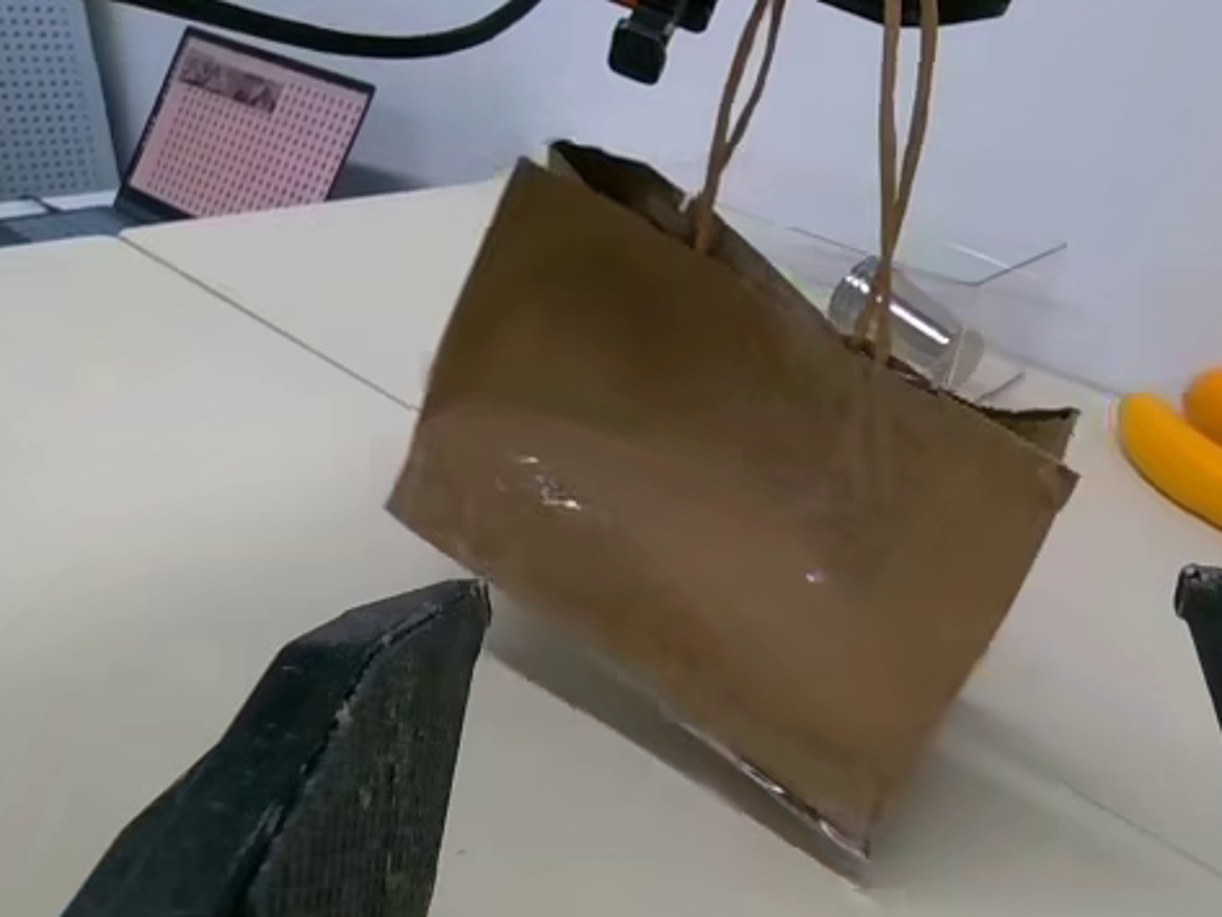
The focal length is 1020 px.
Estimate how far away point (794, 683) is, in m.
0.299
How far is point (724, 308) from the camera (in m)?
0.280
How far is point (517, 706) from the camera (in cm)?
35.3
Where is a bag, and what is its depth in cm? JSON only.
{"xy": [797, 535], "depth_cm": 29.4}
